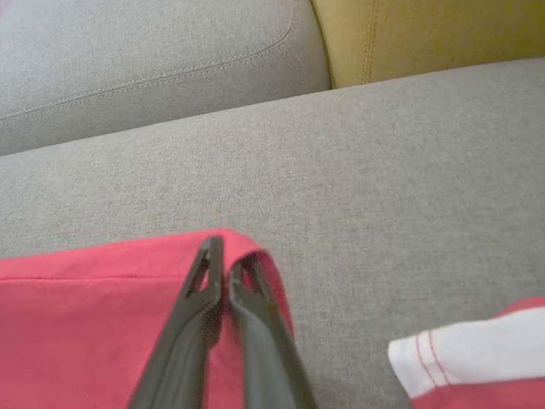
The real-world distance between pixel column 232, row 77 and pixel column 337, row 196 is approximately 26 cm.
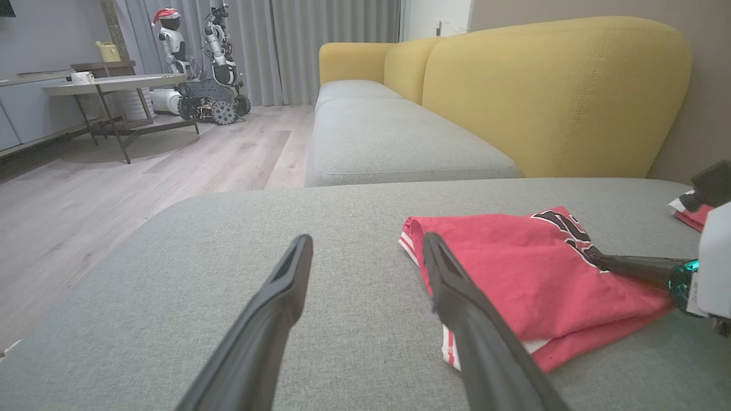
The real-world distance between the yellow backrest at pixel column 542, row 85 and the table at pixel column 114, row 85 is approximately 206 cm.
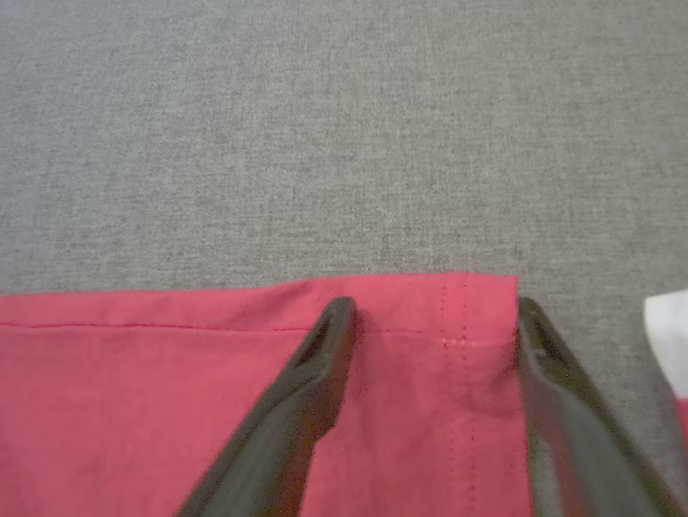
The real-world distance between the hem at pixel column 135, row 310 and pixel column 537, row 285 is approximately 11 cm.
